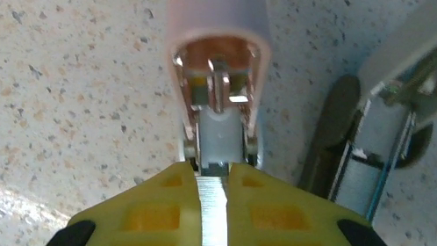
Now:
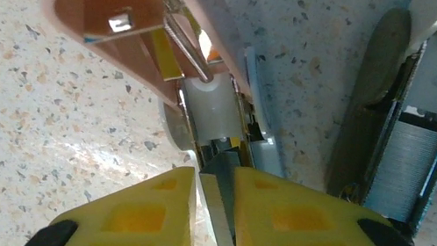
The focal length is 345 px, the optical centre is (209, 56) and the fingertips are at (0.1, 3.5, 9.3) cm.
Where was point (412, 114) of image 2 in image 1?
[360, 155]
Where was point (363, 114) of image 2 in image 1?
[322, 155]
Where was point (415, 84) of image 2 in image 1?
[362, 131]
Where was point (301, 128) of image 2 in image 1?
[272, 167]
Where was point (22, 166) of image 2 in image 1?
[3, 202]
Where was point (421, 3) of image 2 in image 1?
[366, 72]
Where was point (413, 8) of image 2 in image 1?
[361, 74]
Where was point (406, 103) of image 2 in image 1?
[356, 145]
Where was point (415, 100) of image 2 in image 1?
[362, 143]
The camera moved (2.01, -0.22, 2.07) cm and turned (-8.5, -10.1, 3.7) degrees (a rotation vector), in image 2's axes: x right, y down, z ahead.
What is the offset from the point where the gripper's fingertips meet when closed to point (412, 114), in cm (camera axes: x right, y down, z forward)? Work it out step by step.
Match in image 1: (360, 155)
Lens distortion: small
Corrected for the turn = (360, 155) rotated by (8.5, 10.1, -3.7) degrees = (438, 96)
Disparity in x = 438 - 412 = 26 px
Pixels from centre = 438 - 209 = 229 px
Depth = (focal length * move right - pixels from centre * move ahead) / disparity = (345 * 2.01 - 229 * 2.07) / 26 = (693.45 - 474.03) / 26 = 219.42 / 26 = 8.4 cm
Right of the camera = (x - centre x) * depth / focal length = (412 - 209) * 8.4 / 345 = 4.9 cm
Down from the camera = (y - centre y) * depth / focal length = (114 - 56) * 8.4 / 345 = 1.4 cm
From the fingertips = (right, down, depth) - fingertips = (4.9, 1.4, 8.4) - (0.1, 3.5, 9.3) = (4.8, -2.1, -0.9) cm
Between the fingers? no
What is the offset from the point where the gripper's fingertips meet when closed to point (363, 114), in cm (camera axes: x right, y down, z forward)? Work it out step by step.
Match in image 1: (322, 155)
Lens distortion: small
Corrected for the turn = (322, 155) rotated by (8.5, 10.1, -3.7) degrees = (395, 97)
Disparity in x = 395 - 363 = 32 px
Pixels from centre = 395 - 209 = 186 px
Depth = (focal length * move right - pixels from centre * move ahead) / disparity = (345 * 2.01 - 186 * 2.07) / 32 = (693.45 - 385.02) / 32 = 308.43 / 32 = 9.6 cm
Right of the camera = (x - centre x) * depth / focal length = (363 - 209) * 9.6 / 345 = 4.3 cm
Down from the camera = (y - centre y) * depth / focal length = (114 - 56) * 9.6 / 345 = 1.6 cm
From the fingertips = (right, down, depth) - fingertips = (4.3, 1.6, 9.6) - (0.1, 3.5, 9.3) = (4.2, -1.9, 0.3) cm
Between the fingers? maybe
